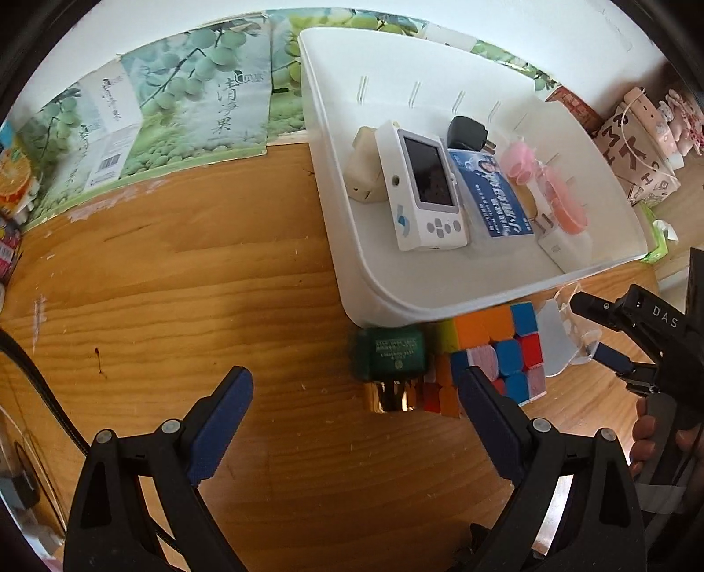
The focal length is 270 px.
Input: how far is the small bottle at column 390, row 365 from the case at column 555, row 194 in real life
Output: That's roughly 21.3 centimeters.
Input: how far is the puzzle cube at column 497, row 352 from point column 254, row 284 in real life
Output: That's roughly 14.5 centimeters.
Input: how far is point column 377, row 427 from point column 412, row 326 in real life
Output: That's roughly 6.9 centimeters.
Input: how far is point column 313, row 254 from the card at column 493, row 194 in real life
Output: That's roughly 14.1 centimeters.
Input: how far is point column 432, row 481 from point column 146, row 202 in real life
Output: That's roughly 30.1 centimeters.
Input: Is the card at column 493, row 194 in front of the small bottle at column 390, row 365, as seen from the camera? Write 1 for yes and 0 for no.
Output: 0
